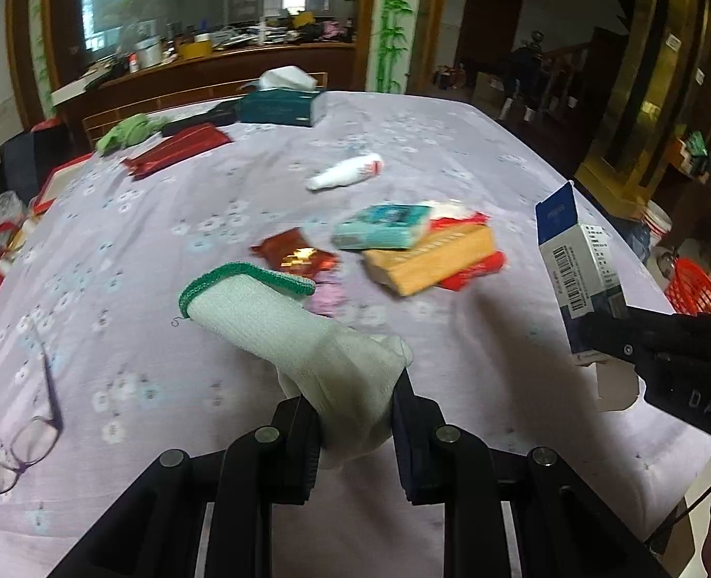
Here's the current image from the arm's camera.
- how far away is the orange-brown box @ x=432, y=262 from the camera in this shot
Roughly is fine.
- around 24 cm
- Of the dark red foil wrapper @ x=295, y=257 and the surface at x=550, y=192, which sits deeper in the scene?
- the surface at x=550, y=192
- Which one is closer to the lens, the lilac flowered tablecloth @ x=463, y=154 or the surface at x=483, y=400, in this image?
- the surface at x=483, y=400
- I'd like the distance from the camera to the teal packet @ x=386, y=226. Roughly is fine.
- around 26 cm
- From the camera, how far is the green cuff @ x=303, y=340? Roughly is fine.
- around 10 cm
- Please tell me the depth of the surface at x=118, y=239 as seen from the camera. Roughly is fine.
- around 29 cm
